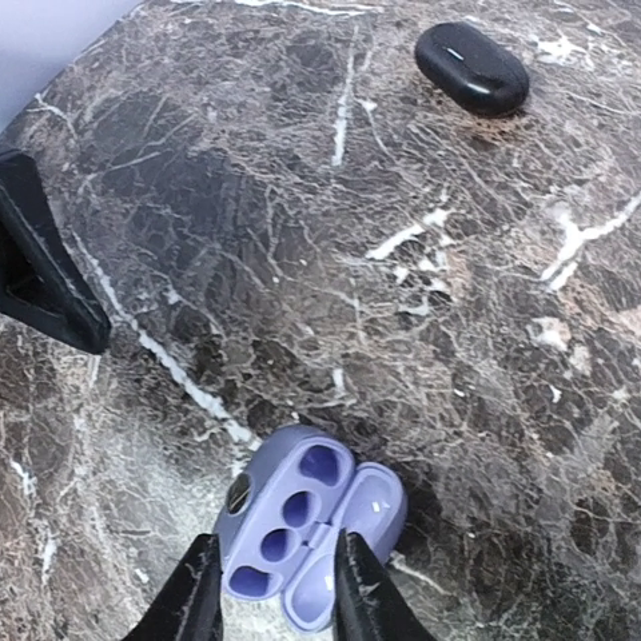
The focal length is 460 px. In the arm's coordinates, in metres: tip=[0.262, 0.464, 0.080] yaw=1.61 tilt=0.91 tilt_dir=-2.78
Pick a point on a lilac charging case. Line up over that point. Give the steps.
Lilac charging case: pixel (302, 490)
Where the gripper would land: (336, 538)
Gap right in the image ≈ -0.007 m
Gap up in the image ≈ 0.015 m
Image right, in the arm's axes = (cos(yaw), sin(yaw)) = (cos(1.61), sin(1.61)) = (-0.039, 0.999)
Image up, in the arm's axes = (-sin(yaw), cos(yaw)) = (-0.999, -0.039)
Move = gap right * image right + gap up * image up = -0.007 * (-0.039, 0.999) + 0.015 * (-0.999, -0.039) = (-0.015, -0.008) m
New position = tip + move = (0.262, 0.464) + (-0.015, -0.008) = (0.247, 0.456) m
Length of the move = sqrt((-0.015)^2 + (-0.008)^2) = 0.017 m
Lined up to begin with (within 0.02 m)? 0.017 < 0.02, so yes
